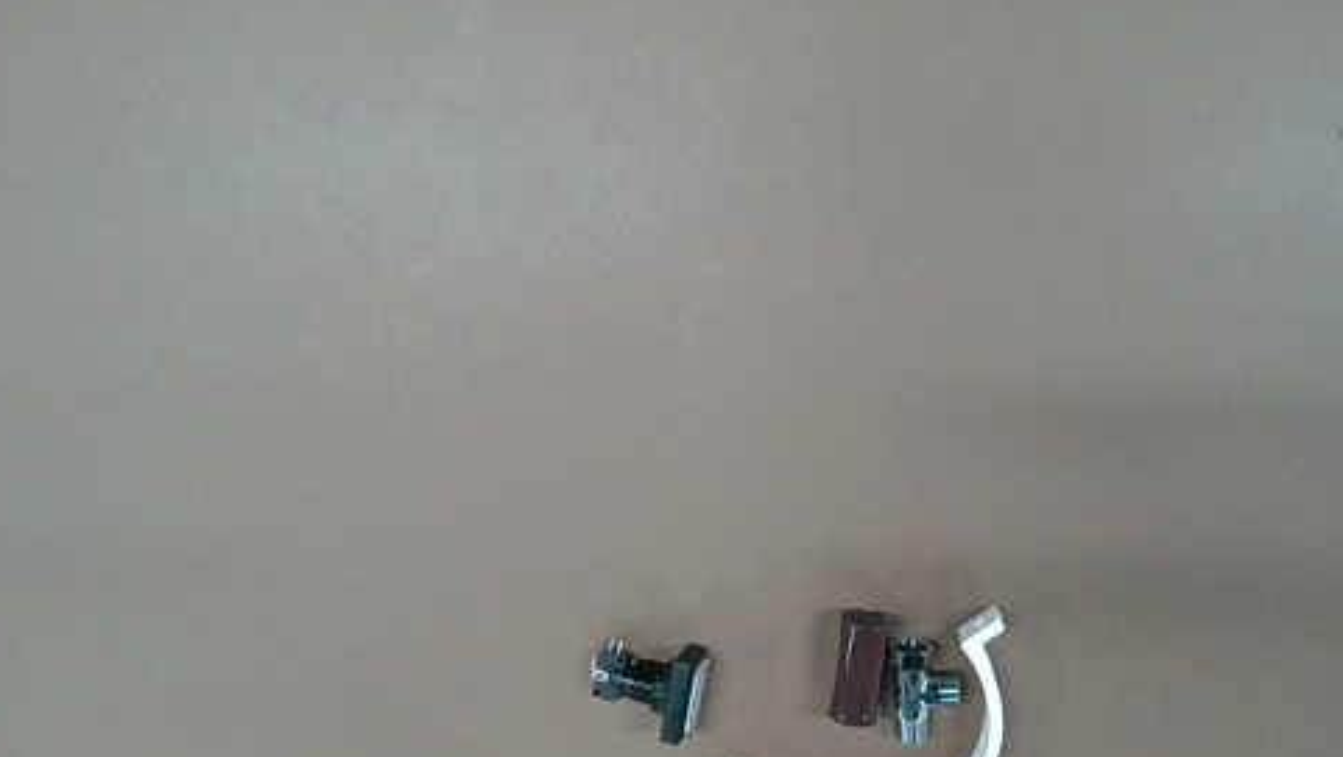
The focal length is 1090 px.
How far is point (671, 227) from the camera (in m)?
0.58
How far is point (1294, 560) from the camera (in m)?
0.60
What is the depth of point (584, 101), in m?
0.57
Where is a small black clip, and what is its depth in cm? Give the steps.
Position in the image: (654, 682)
Edges: (589, 675), (701, 698)
Span in pixels = √((701 − 589)² + (698 − 675)²) = 114 px
True span ≈ 6.6 cm
Distance from the camera = focal length × true span ÷ span in pixels = 1090 × 6.6 ÷ 114 = 63.1 cm
